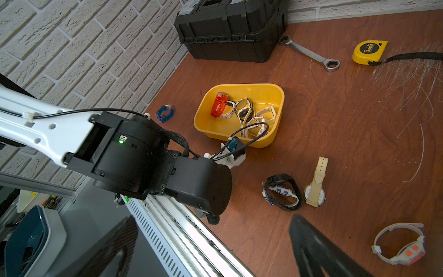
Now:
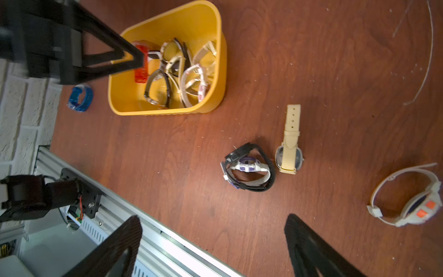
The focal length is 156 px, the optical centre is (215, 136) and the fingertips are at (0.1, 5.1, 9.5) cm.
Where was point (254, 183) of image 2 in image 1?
[284, 205]
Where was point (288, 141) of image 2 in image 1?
[316, 178]
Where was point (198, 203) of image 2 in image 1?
[234, 210]
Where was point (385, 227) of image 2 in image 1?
[385, 267]
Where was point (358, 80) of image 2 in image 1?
[371, 158]
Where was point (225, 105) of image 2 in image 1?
[272, 148]
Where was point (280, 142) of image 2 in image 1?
[309, 182]
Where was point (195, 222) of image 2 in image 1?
[228, 225]
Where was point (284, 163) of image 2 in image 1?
[310, 195]
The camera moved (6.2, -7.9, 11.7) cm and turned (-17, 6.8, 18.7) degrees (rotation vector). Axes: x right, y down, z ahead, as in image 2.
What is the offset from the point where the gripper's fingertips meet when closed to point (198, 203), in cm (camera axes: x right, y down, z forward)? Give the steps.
Same point in image 1: (234, 210)
Lens distortion: small
With the camera's turn undone = (234, 210) rotated by (17, -6.8, -18.7) degrees = (228, 153)
Shift in y = 153 − 203 = -50 px
Pixels from centre = 153 − 136 = 17 px
Depth = (focal length × move down − pixels from centre × move ahead) / shift = (156 × (-7.9) − 17 × 11.7) / (-50) = (-1232.4 − 198.9) / (-50) = -1431.3 / (-50) = 28.6 cm
Right of the camera ≈ -3.0 cm
Down from the camera ≈ 11.4 cm
From the fingertips = (right, down, depth) − fingertips = (-3.0, 11.4, 28.6) − (0.1, 5.1, 9.5) = (-3.1, 6.3, 19.1) cm
Between the fingers? no
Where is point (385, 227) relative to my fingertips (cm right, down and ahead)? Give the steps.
Same point in image 1: (385, 267)
Lens distortion: small
With the camera's turn undone = (385, 267) rotated by (17, -6.8, -18.7) degrees = (351, 152)
Shift in y = 152 − 227 = -75 px
Pixels from centre = 152 − 136 = 16 px
Depth = (focal length × move down − pixels from centre × move ahead) / shift = (156 × (-7.9) − 16 × 11.7) / (-75) = (-1232.4 − 187.2) / (-75) = -1419.6 / (-75) = 18.9 cm
Right of the camera ≈ 20.8 cm
Down from the camera ≈ 10.4 cm
From the fingertips = (right, down, depth) − fingertips = (20.8, 10.4, 18.9) − (0.1, 5.1, 9.5) = (20.7, 5.3, 9.4) cm
Between the fingers? no
